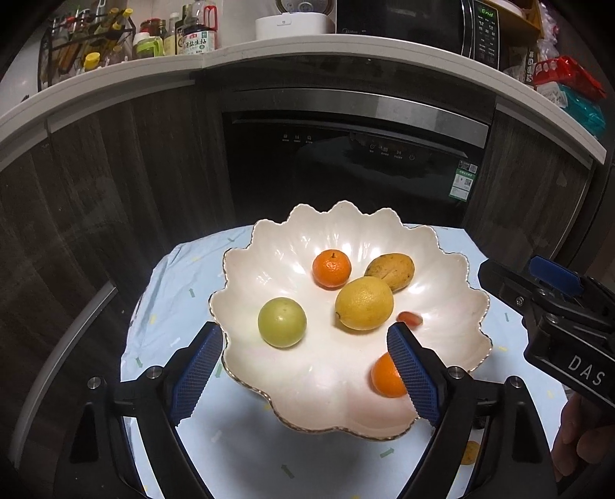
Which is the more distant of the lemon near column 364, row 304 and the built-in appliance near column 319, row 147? The built-in appliance is farther.
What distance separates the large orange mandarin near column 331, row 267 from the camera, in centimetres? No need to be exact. The large orange mandarin near column 331, row 267 sits about 27 cm away.
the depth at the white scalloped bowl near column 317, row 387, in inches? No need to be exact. That's 8 in.
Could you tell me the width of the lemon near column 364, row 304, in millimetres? Around 60 mm, I'd say.
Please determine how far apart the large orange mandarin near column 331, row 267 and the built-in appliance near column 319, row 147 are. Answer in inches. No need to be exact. ~12 in
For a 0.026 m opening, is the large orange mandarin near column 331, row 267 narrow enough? No
